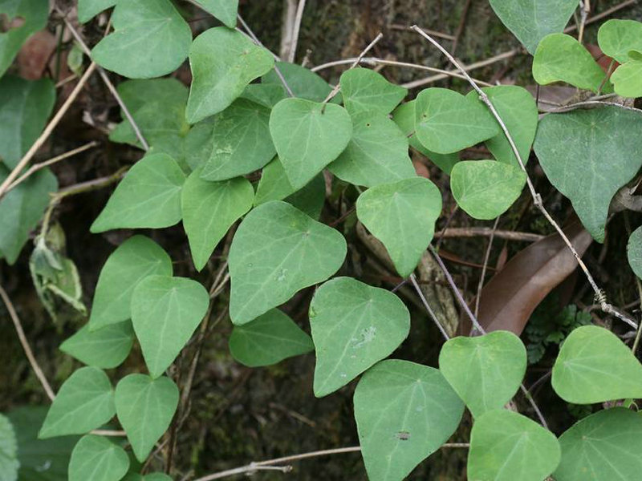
Prompt: Can you tell whether the small green leaflet near (x=278, y=258) is broader than 10 centimeters?
Options: No | Yes
Response: No

Prompt: how far apart the vine stem near (x=530, y=186) and the small green leaflet near (x=278, y=258)
Options: 5.1 centimeters | 9.9 centimeters
Response: 9.9 centimeters

Prompt: What's the end-to-end length of the vine stem near (x=530, y=186)?
Options: 13.4 centimeters | 7.9 centimeters | 39.0 centimeters | 22.9 centimeters
Response: 13.4 centimeters

Prompt: Looking at this photo, what's the depth of the small green leaflet near (x=278, y=258)?
Options: 15.5 centimeters | 39.1 centimeters | 24.6 centimeters | 62.1 centimeters
Response: 39.1 centimeters

Prompt: What is the distance between the camera and the fallen leaf near (x=529, y=280)?
Options: 145.1 centimeters | 43.8 centimeters | 79.7 centimeters
Response: 43.8 centimeters

